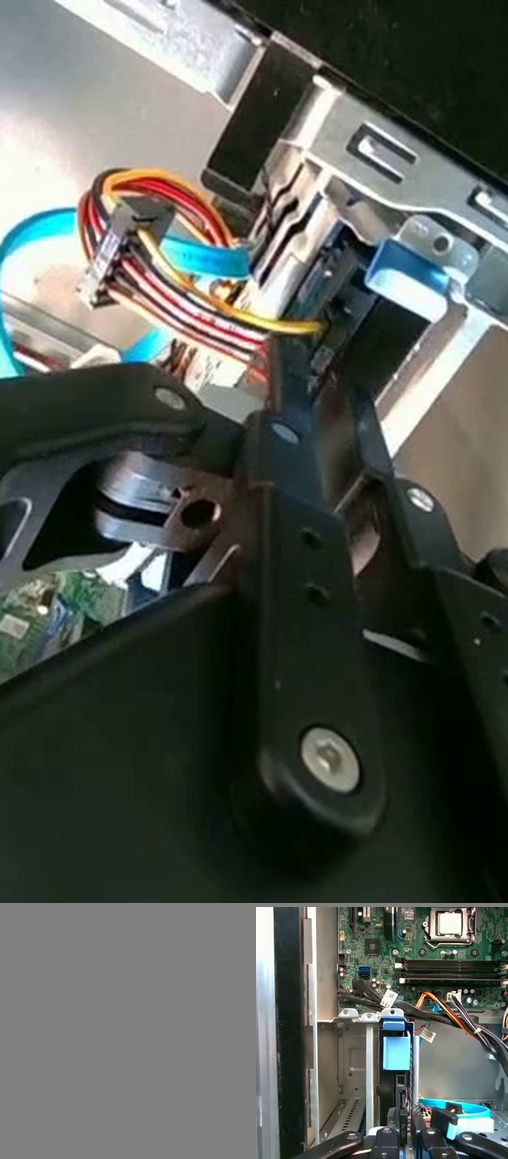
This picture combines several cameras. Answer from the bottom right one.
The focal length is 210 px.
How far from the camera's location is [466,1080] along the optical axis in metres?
0.319

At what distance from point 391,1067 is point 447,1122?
0.061 m

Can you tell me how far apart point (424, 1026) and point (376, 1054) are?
112mm

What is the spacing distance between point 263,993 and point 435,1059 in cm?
28.3

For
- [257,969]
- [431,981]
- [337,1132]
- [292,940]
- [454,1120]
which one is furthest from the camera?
[257,969]

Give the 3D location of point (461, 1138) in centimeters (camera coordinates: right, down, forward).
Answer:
(4.1, 5.4, 10.3)

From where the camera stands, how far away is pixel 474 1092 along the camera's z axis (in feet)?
1.048

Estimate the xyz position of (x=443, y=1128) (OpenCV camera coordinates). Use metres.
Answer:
(0.035, 0.054, 0.115)

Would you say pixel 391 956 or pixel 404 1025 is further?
pixel 391 956

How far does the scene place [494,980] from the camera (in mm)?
259

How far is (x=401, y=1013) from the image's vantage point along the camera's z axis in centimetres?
15.9

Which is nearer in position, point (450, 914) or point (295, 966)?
point (295, 966)

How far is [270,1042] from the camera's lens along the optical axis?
1.075 feet

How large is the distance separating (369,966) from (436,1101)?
0.201 metres

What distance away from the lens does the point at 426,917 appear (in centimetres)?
29.0

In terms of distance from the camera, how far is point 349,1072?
1.048 ft

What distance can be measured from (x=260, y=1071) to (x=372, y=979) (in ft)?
0.740

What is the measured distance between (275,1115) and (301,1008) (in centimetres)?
26.5

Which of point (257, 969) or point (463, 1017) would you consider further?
point (257, 969)

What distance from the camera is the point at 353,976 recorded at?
0.297 metres

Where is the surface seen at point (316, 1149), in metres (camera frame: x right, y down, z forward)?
(-0.030, 0.053, 0.094)

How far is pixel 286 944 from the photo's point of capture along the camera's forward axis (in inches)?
5.64

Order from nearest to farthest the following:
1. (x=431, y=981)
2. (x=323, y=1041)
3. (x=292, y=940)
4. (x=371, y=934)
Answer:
(x=292, y=940) < (x=323, y=1041) < (x=431, y=981) < (x=371, y=934)
